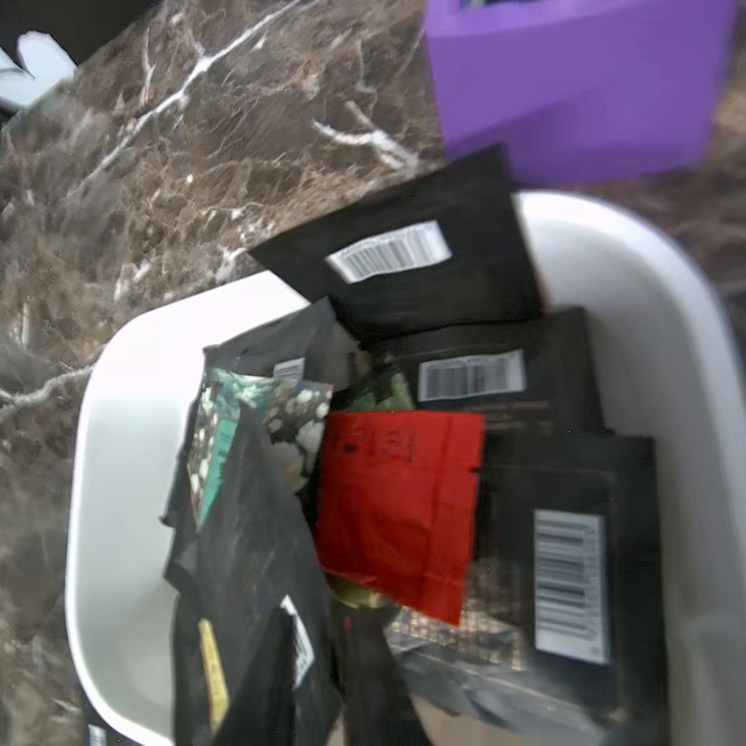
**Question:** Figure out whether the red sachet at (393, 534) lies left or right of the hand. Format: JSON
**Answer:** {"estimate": "right"}

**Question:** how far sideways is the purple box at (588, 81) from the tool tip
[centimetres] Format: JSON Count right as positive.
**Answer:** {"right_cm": 8.3}

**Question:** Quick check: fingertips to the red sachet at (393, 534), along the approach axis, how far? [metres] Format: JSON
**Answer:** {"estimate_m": 0.034}

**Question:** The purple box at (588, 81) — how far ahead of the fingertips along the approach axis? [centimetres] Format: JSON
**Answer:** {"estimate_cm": 9.2}

